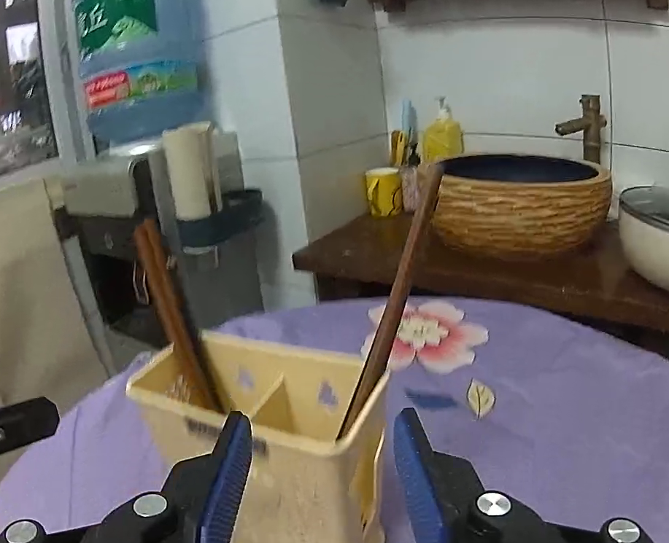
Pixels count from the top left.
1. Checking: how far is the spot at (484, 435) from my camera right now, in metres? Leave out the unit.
0.37
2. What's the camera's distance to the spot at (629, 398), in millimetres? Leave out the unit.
368
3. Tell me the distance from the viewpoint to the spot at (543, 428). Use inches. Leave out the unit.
14
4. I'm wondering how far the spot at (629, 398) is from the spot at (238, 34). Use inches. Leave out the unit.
36
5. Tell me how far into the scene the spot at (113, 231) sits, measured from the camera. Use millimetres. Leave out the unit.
840
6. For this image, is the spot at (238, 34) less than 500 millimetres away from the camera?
No
